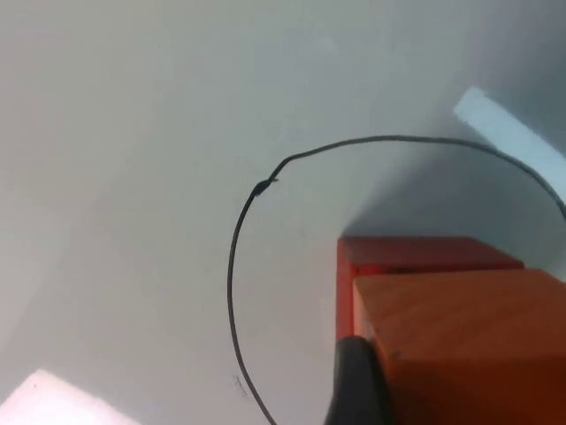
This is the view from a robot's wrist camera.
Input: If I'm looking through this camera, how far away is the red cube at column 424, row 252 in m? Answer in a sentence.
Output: The camera's distance to the red cube at column 424, row 252 comes out to 0.185 m.
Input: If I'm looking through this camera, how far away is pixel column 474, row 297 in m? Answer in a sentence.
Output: The camera's distance to pixel column 474, row 297 comes out to 0.138 m.
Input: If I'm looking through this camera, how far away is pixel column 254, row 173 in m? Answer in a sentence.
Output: The camera's distance to pixel column 254, row 173 comes out to 0.213 m.
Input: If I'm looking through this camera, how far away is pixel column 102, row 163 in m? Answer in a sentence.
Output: The camera's distance to pixel column 102, row 163 comes out to 0.216 m.
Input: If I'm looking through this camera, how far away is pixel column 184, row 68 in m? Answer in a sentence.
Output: The camera's distance to pixel column 184, row 68 comes out to 0.209 m.
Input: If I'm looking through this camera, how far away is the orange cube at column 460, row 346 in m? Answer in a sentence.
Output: The camera's distance to the orange cube at column 460, row 346 comes out to 0.108 m.
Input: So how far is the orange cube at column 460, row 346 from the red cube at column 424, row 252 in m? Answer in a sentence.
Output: In the real scene, the orange cube at column 460, row 346 and the red cube at column 424, row 252 are separated by 0.079 m, point to point.
